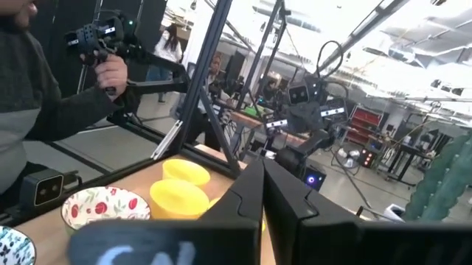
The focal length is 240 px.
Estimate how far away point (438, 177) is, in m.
0.505
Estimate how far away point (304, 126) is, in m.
0.543
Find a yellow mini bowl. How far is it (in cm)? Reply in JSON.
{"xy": [181, 202], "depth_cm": 55.8}
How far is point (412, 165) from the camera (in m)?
4.170
